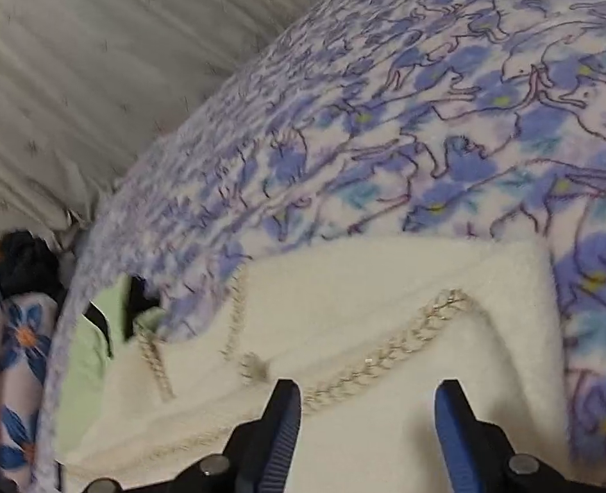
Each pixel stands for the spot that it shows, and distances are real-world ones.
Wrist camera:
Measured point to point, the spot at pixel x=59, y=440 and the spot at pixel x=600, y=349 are 27.3 inches apart.
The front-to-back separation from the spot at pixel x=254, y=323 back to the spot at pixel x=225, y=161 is 10.7 inches.
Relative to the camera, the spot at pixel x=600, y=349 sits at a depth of 5.8 inches.
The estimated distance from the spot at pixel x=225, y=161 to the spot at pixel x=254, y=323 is 13.6 inches.
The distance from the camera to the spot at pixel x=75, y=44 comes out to 40.4 inches.
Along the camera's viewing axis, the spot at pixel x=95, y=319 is 23.2 inches out.
